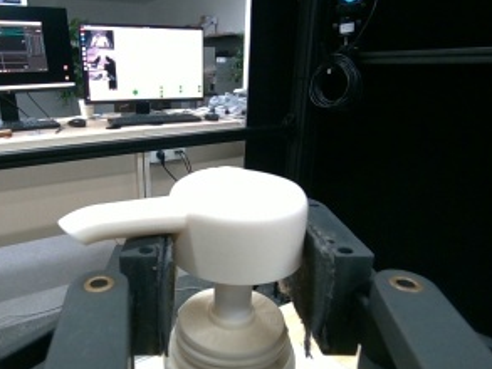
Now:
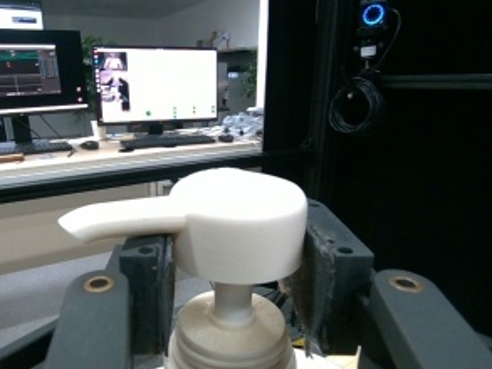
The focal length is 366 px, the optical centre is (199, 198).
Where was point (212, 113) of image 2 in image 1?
[198, 93]
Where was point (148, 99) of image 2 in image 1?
[135, 78]
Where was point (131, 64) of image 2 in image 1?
[118, 42]
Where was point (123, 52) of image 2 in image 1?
[110, 30]
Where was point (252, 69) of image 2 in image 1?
[240, 54]
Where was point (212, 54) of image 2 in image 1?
[198, 34]
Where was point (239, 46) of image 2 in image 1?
[227, 30]
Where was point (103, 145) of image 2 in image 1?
[90, 123]
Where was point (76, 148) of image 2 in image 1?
[64, 125]
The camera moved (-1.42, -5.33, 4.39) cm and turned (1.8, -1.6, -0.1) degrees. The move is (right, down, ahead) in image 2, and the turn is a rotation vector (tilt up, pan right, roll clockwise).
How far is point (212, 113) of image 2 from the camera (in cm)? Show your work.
Same point in image 1: (198, 93)
Lens distortion: small
With the camera's turn undone = (198, 93) rotated by (-1.8, 1.6, 0.1) degrees = (208, 105)
Shift in y = 105 − 113 = -8 px, too small to triangulate
Depth ≈ 185.2 cm
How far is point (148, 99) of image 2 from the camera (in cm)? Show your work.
Same point in image 1: (135, 78)
Lens distortion: small
With the camera's turn undone = (135, 78) rotated by (-1.8, 1.6, 0.1) degrees = (146, 91)
Shift in y = 91 − 99 = -8 px, too small to triangulate
Depth ≈ 173.2 cm
